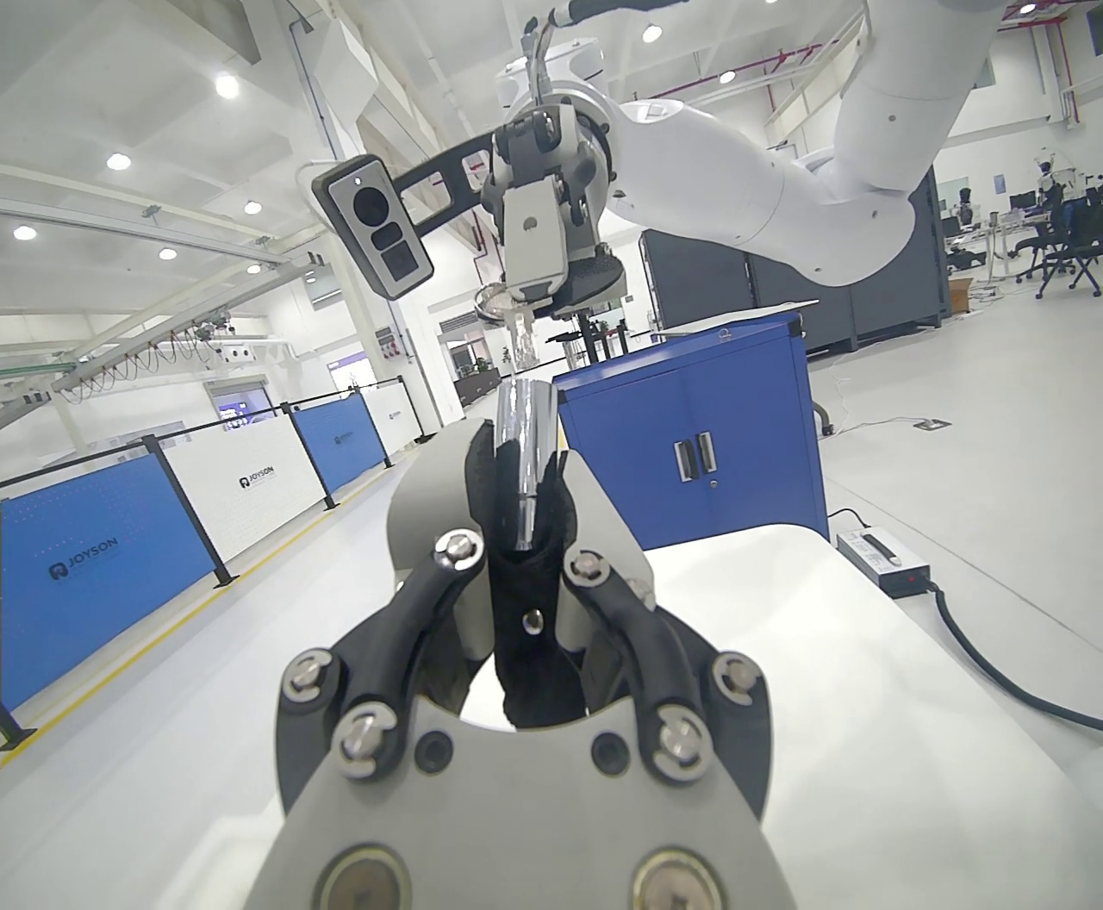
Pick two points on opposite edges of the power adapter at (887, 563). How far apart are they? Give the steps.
Actual size ≈ 28.0 cm
Endpoints: (846, 531), (924, 592)
Size in the image = √((924 − 846)² + (592 − 531)²) = 99 px
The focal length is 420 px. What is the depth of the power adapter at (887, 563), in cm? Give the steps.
Depth = focal length × actual size ÷ size in the image = 420 × 28.0 ÷ 99 = 118.8 cm
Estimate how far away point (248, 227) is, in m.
5.07
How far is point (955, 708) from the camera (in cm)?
25.9
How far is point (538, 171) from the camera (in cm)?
15.9
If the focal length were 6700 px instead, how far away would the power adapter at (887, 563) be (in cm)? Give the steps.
Depth = focal length × actual size ÷ size in the image = 6700 × 28.0 ÷ 99 = 1894.9 cm
